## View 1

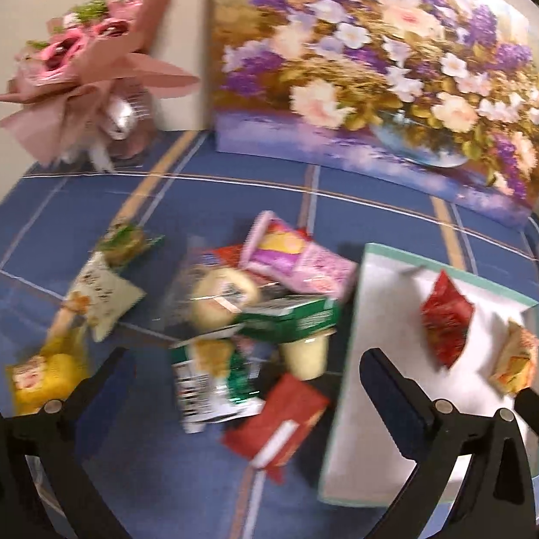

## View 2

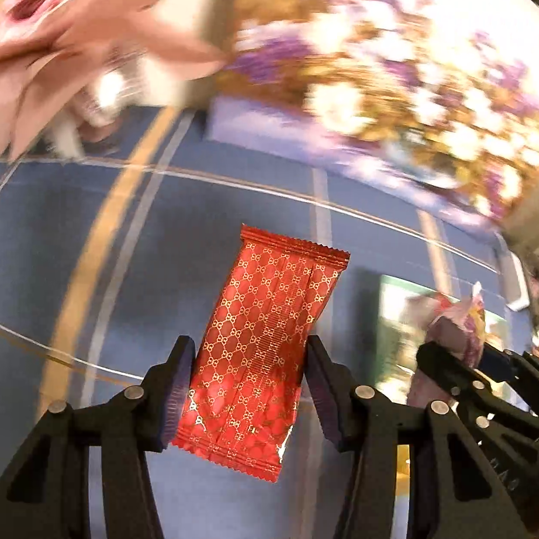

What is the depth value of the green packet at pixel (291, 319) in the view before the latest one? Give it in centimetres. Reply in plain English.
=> The range from the camera to the green packet at pixel (291, 319) in the view before the latest one is 16.7 cm.
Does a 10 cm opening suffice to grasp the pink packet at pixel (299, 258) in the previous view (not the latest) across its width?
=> Yes
